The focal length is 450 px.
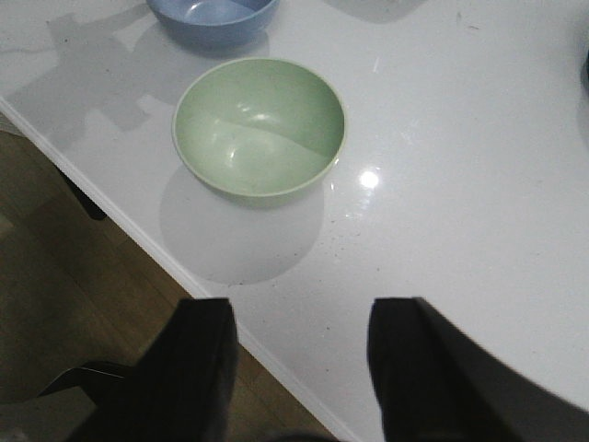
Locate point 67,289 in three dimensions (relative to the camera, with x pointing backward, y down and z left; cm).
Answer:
(-109.4, 19.0, 53.6)

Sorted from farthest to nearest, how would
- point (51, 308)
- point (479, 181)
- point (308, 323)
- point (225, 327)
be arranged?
point (51, 308) → point (479, 181) → point (308, 323) → point (225, 327)

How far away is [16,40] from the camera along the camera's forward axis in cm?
46.0

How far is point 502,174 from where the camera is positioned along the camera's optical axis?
0.400 meters

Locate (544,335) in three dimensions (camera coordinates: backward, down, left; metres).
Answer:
(-0.336, 0.092, -0.186)

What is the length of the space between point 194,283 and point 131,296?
2.673ft

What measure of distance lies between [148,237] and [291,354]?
147 millimetres

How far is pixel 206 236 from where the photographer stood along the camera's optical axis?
0.366 meters

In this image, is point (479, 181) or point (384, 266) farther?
point (479, 181)

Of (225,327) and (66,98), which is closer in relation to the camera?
(225,327)

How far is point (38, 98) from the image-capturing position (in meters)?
0.426

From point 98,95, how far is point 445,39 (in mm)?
354

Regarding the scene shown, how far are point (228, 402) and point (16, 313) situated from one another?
3.833 ft

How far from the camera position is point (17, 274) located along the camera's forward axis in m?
1.108

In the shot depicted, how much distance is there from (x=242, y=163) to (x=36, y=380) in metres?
0.904

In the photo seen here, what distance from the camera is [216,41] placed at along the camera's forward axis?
1.374 ft

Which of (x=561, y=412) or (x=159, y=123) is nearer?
(x=561, y=412)

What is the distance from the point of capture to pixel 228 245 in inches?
14.27

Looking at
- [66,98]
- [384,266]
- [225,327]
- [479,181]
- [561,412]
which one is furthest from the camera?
[66,98]

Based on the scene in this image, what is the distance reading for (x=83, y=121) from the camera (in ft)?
1.364

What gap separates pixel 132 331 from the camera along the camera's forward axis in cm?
105.1

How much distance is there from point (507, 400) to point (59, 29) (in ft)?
1.726

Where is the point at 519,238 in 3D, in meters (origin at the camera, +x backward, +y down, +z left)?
(-0.372, 0.023, -0.186)
